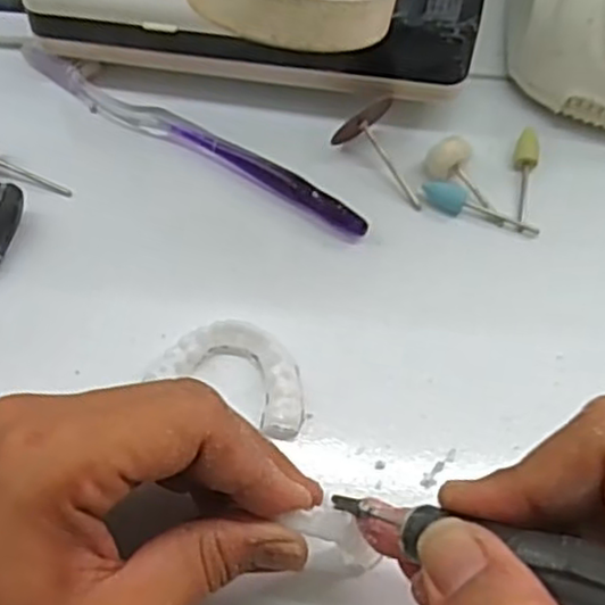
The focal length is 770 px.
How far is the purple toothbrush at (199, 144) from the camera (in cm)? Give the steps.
Opposite edges: (26, 59), (368, 228)
True size across the view ≈ 17.0 cm
Size in pixels = √((368 − 26)² + (228 − 59)²) = 381 px
Distance from the camera = focal length × true size / size in pixels = 770 × 17.0 / 381 = 34.4 cm
